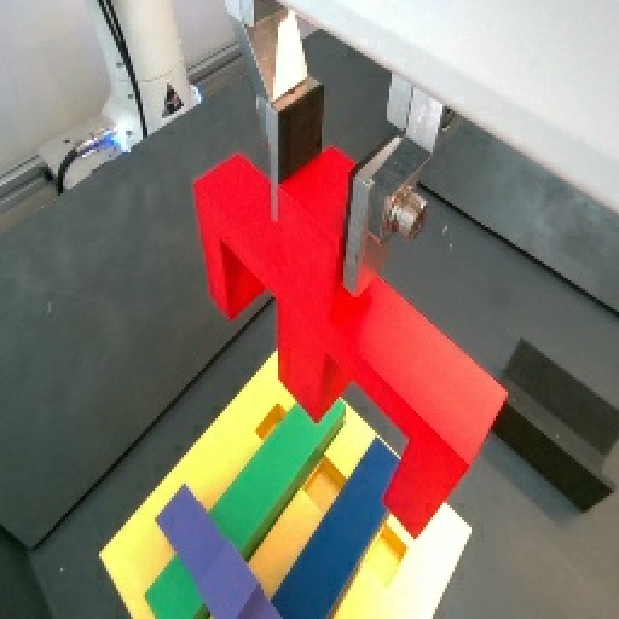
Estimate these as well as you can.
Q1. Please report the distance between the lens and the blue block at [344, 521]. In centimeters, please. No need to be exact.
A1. Looks like 31 centimeters.

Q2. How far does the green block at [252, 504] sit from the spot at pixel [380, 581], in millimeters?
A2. Close to 132 millimeters.

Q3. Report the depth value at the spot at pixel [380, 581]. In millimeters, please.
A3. Maybe 341 millimeters.

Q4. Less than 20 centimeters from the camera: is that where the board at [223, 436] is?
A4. nope

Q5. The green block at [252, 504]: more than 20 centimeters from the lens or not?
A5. yep

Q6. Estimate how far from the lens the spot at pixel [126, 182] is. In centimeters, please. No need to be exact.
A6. 42 centimeters from the camera.

